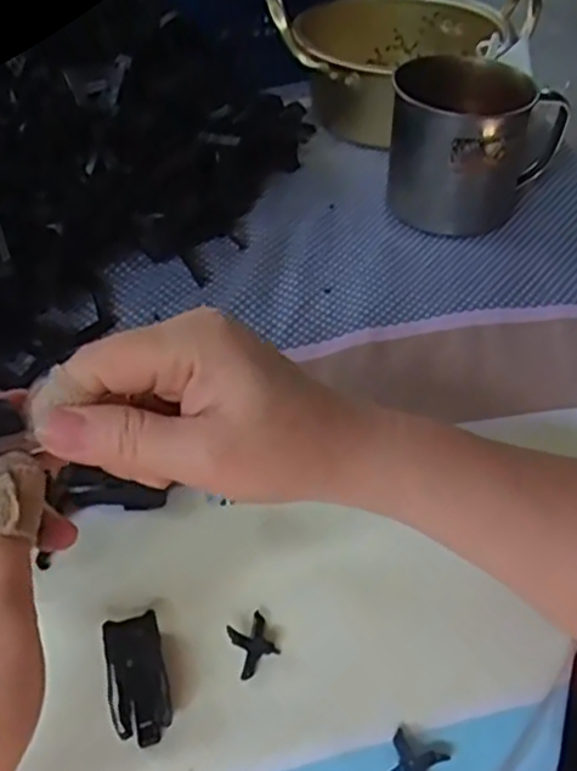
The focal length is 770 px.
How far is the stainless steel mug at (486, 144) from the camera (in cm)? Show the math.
Endpoints: (389, 146), (560, 145)
Real size ≈ 11.6 cm
Size in pixels = √((560 − 389)² + (146 − 145)²) = 171 px
Depth = focal length × real size ÷ size in pixels = 770 × 11.6 ÷ 171 = 52.2 cm
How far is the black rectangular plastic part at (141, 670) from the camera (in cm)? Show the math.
Endpoints: (125, 619), (148, 747)
Real size ≈ 4.9 cm
Size in pixels = √((148 − 125)² + (747 − 619)²) = 130 px
Depth = focal length × real size ÷ size in pixels = 770 × 4.9 ÷ 130 = 29.0 cm
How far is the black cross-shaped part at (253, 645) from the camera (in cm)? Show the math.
Endpoints: (228, 625), (252, 676)
Real size ≈ 2.3 cm
Size in pixels = √((252 − 228)² + (676 − 625)²) = 56 px
Depth = focal length × real size ÷ size in pixels = 770 × 2.3 ÷ 56 = 31.6 cm
